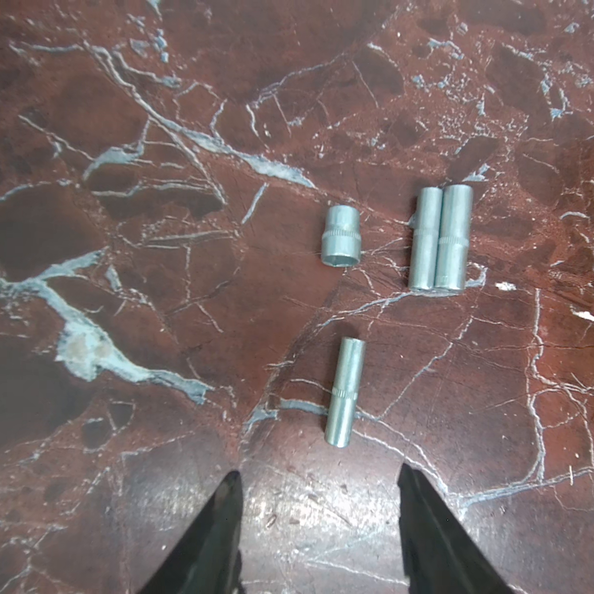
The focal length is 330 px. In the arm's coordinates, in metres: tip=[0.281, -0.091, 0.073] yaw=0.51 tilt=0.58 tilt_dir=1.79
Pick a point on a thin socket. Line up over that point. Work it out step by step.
Thin socket: at (345, 390)
Going straight down, the gripper lands at: (298, 422)
Gap right in the picture ≈ 0.020 m
Gap up in the picture ≈ 0.015 m
Picture right, in the arm's axes = (cos(yaw), sin(yaw)) = (cos(0.51), sin(0.51)) = (0.873, 0.488)
Picture up, in the arm's axes = (-sin(yaw), cos(yaw)) = (-0.488, 0.873)
Move = gap right × picture right + gap up × picture up = 0.020 × (0.873, 0.488) + 0.015 × (-0.488, 0.873) = (0.010, 0.023) m
Goal = tip + move = (0.281, -0.091) + (0.010, 0.023) = (0.291, -0.068) m
Length of the move = √(0.010² + 0.023²) = 0.025 m
Lined up before moving (within 0.02 m)? 0.025 ≥ 0.02, so no
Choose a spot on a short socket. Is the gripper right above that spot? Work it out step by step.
Short socket: at (341, 231)
Going straight down, the gripper lands at: (298, 422)
Gap right in the picture ≈ 0.017 m
Gap up in the picture ≈ 0.081 m
Picture right, in the arm's axes = (cos(yaw), sin(yaw)) = (cos(0.51), sin(0.51)) = (0.873, 0.488)
Picture up, in the arm's axes = (-sin(yaw), cos(yaw)) = (-0.488, 0.873)
Move = gap right × picture right + gap up × picture up = 0.017 × (0.873, 0.488) + 0.081 × (-0.488, 0.873) = (-0.025, 0.079) m
Goal = tip + move = (0.281, -0.091) + (-0.025, 0.079) = (0.256, -0.012) m
Length of the move = √((-0.025)² + 0.079²) = 0.083 m
Lined up (within 0.02 m)? 0.083 ≥ 0.02, so no
